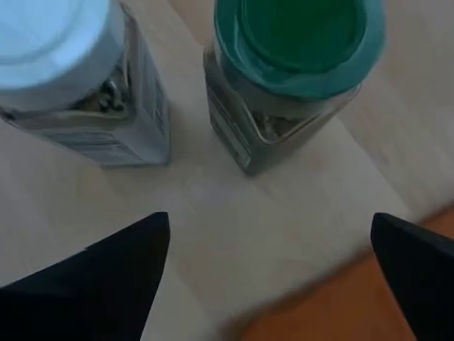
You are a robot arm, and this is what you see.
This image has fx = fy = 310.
Which side of the white-lidded jar located at x=41, y=65 would I tap, right or left as seen in the image, to move it closer to the green-lidded jar located at x=291, y=70?
A: right
B: left
B
Tallying items from right to left across the image, does the green-lidded jar located at x=291, y=70 get tallied before the white-lidded jar located at x=41, y=65?
A: no
B: yes
B
